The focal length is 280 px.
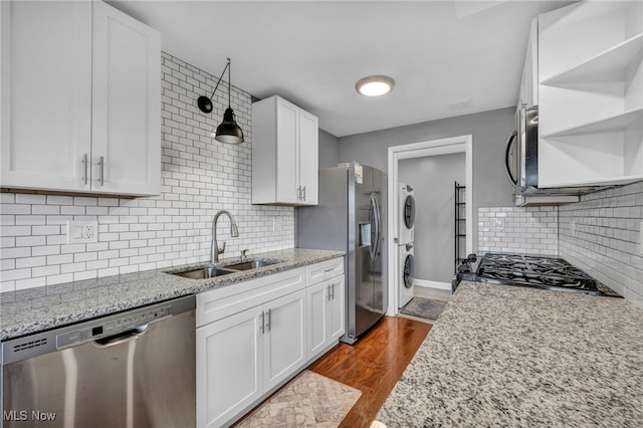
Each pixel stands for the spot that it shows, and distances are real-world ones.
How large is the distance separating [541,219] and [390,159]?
1701mm

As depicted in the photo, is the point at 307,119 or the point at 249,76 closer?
the point at 249,76

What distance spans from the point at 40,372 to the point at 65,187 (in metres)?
0.77

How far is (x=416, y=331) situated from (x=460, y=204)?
2321 mm

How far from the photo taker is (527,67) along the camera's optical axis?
65.8 inches

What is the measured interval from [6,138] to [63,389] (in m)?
1.01

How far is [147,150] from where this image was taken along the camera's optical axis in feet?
5.19

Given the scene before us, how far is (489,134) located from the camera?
2939 mm

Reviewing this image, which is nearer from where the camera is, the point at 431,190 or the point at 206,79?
the point at 206,79

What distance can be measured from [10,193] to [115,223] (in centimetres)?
45

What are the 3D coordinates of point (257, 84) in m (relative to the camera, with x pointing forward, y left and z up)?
(2.44, 0.56, 1.13)

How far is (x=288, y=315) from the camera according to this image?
2078 millimetres

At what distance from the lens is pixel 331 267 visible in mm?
2598

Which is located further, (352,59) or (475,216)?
(475,216)

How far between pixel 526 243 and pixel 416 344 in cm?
145

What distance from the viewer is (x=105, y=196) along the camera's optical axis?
1.63 m

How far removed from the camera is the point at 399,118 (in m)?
3.21

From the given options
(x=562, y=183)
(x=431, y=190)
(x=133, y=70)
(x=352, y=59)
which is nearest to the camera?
(x=562, y=183)

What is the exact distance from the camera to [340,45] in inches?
74.0

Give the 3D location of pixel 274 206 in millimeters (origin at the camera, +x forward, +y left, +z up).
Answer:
(2904, 489, 79)

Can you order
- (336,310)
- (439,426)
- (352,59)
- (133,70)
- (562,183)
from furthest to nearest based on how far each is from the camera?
(336,310)
(352,59)
(133,70)
(562,183)
(439,426)

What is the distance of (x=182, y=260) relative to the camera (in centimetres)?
204

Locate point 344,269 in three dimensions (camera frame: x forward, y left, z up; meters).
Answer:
(2.80, -0.23, -0.56)
